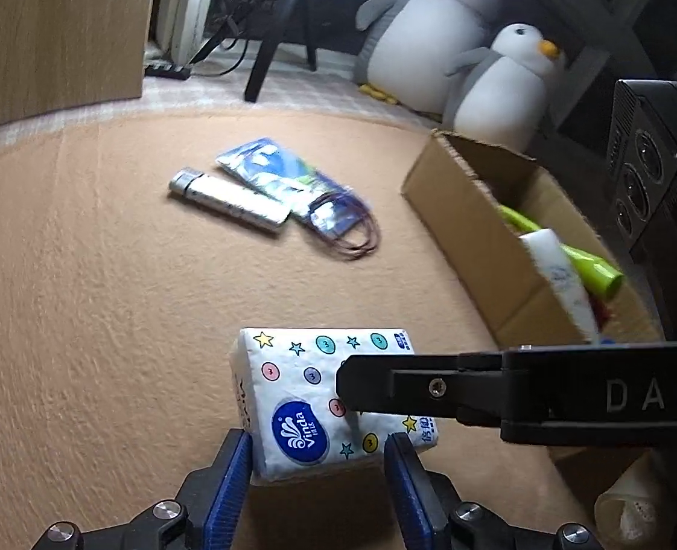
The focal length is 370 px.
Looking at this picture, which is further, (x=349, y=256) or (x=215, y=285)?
(x=349, y=256)

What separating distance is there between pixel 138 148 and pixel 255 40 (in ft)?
1.057

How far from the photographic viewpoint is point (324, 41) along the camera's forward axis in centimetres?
50.8

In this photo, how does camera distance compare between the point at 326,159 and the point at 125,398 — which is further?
the point at 326,159

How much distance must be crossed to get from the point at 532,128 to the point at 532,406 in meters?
0.473

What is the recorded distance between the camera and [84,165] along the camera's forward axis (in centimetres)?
22.3

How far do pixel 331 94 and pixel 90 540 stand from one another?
1.621ft

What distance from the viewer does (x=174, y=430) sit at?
5.44 inches

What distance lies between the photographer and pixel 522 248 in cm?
21.6

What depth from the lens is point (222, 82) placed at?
380 millimetres

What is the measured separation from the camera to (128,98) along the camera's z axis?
0.302 m

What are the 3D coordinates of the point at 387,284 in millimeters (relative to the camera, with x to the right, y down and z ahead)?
(32, 6, 241)

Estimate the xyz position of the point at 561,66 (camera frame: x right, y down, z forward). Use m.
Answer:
(0.280, -0.279, 0.356)

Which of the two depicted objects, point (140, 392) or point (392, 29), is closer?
point (140, 392)

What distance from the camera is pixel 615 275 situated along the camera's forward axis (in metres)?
0.224

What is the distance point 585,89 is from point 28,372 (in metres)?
1.150

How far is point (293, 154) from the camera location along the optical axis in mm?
293

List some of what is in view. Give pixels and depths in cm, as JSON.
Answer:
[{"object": "tissue pack", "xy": [316, 406], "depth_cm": 11.8}]
